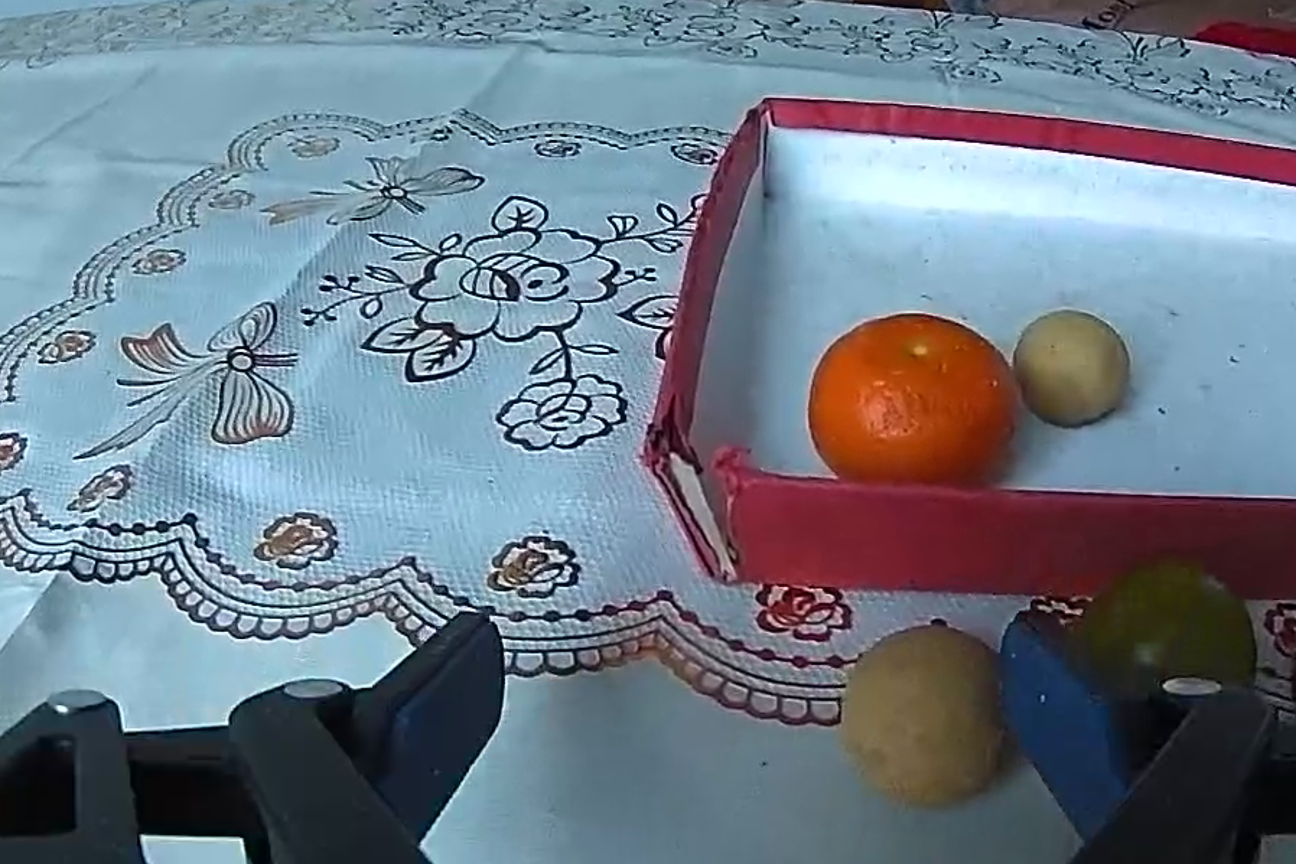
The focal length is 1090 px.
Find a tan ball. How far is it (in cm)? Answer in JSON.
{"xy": [1073, 367], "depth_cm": 24.4}
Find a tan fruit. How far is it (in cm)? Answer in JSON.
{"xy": [925, 713], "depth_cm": 15.4}
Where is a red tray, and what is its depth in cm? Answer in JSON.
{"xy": [1272, 547], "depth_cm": 19.0}
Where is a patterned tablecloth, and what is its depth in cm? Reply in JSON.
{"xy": [189, 352], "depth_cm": 26.5}
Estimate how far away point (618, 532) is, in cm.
21.5
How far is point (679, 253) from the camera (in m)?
0.325
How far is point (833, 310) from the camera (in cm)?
29.6
